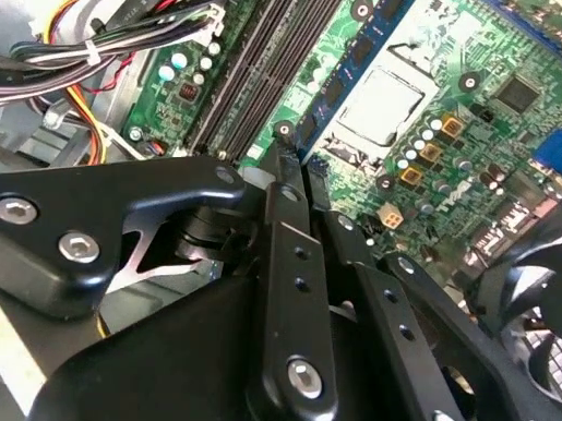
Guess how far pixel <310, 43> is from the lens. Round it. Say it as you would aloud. twenty-two centimetres
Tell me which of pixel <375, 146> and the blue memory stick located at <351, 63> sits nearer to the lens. the blue memory stick located at <351, 63>
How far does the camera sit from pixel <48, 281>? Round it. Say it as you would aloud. six centimetres
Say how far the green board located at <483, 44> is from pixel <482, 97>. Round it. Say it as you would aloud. three centimetres
